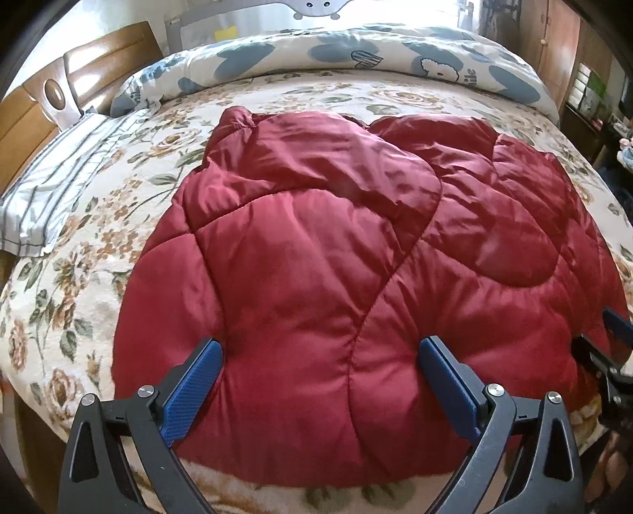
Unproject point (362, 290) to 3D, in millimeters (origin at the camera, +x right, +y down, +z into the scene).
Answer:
(22, 13, 118)

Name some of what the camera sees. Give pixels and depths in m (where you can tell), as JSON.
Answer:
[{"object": "rolled blue-and-white duvet", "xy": [356, 59], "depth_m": 0.654}, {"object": "striped pillow", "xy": [59, 185]}, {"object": "floral bedspread", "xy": [79, 276]}, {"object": "wooden headboard", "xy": [35, 115]}]

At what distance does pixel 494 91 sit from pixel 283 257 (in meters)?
1.22

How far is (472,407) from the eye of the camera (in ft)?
0.20

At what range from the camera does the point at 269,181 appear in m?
0.15

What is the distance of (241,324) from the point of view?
116 millimetres

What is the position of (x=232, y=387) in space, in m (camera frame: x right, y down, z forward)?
(-0.040, 0.058, 0.101)

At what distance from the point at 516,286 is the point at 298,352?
13.1 cm

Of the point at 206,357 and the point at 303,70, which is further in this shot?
the point at 303,70

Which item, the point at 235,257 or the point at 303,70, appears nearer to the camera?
the point at 235,257

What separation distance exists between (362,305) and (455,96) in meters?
0.86

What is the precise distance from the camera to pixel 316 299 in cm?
11.3

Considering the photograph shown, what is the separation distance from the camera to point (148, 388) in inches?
2.59

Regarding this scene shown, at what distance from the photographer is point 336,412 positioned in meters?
0.09

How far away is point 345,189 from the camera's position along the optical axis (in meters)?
0.15

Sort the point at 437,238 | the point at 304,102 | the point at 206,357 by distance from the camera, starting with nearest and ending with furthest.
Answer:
1. the point at 206,357
2. the point at 437,238
3. the point at 304,102

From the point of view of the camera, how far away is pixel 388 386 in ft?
0.32

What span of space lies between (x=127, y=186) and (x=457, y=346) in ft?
1.92
